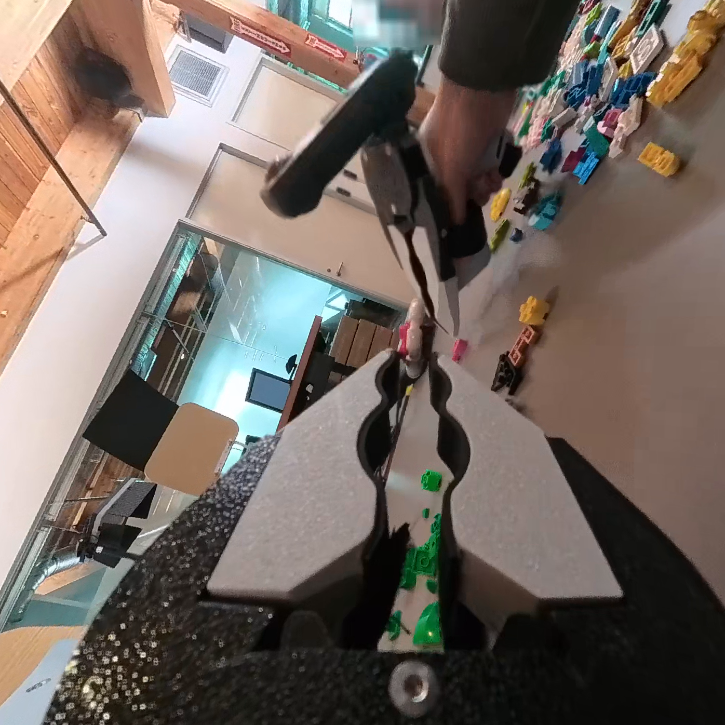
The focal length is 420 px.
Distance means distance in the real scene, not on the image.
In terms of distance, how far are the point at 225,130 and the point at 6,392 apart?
3.093 meters

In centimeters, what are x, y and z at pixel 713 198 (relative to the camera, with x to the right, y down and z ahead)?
(13.1, -6.0, 14.6)

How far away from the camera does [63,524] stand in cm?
374.6

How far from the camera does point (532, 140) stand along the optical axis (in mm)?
369

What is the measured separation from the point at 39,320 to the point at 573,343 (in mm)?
4496

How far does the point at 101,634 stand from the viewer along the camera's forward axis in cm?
6.0

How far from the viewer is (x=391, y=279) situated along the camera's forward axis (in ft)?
14.987

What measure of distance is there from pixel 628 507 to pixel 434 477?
248mm

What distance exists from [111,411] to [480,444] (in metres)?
1.630

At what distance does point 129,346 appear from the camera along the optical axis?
12.911 feet

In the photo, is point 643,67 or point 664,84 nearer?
point 664,84

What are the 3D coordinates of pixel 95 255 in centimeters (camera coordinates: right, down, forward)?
(-225.0, -88.9, 404.2)

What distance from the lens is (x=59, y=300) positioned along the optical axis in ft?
12.722

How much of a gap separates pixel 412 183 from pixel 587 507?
9.88 inches

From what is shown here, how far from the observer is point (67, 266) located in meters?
3.966

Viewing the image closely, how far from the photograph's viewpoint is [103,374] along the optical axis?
3.773 metres

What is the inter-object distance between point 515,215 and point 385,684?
37.4 centimetres

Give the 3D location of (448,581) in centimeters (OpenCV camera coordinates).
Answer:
(1.7, 4.1, 7.3)

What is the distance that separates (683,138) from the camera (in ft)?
0.574
